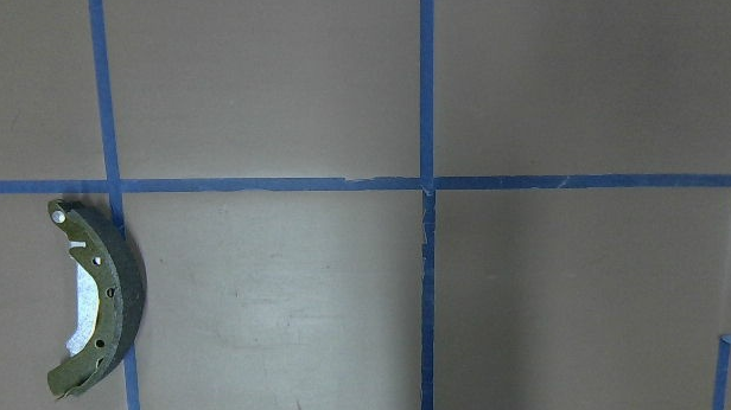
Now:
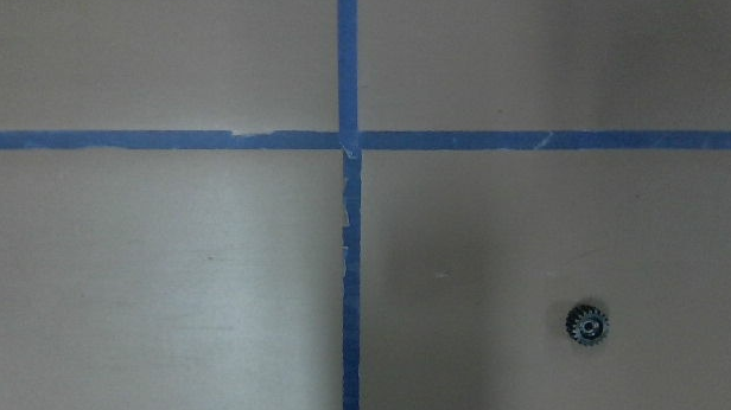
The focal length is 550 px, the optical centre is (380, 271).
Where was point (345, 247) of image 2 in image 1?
[424, 258]
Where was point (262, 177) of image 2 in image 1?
[366, 210]
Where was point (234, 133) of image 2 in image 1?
[346, 179]
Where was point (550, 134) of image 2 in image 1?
[567, 177]
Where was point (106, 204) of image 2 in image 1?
[255, 230]
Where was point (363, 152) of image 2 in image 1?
[437, 191]
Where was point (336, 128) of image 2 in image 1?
[418, 175]
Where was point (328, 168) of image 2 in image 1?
[412, 203]
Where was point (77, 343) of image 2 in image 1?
[230, 329]
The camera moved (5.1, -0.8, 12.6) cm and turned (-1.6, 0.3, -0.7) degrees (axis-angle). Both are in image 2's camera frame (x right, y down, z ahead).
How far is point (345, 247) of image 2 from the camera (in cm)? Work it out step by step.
Same point in image 1: (424, 258)
Lens distortion: small
Corrected for the turn = (424, 258) rotated by (1.6, -0.3, 0.7) degrees = (421, 243)
Parallax in x = 421 - 345 = 76 px
Pixels from centre = 421 - 380 = 41 px
Depth = (focal length × move right - pixels from centre × move ahead) / parallax = (550 × 5.1 - 41 × 12.6) / 76 = (2805 - 516.6) / 76 = 2288.4 / 76 = 30.1 cm
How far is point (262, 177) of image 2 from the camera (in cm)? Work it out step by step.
Same point in image 1: (366, 210)
Lens distortion: small
Corrected for the turn = (366, 210) rotated by (1.6, -0.3, 0.7) degrees = (364, 194)
Parallax in x = 364 - 262 = 102 px
Pixels from centre = 364 - 380 = -16 px
Depth = (focal length × move right - pixels from centre × move ahead) / parallax = (550 × 5.1 - (-16) × 12.6) / 102 = (2805 - (-201.6)) / 102 = 3006.6 / 102 = 29.5 cm
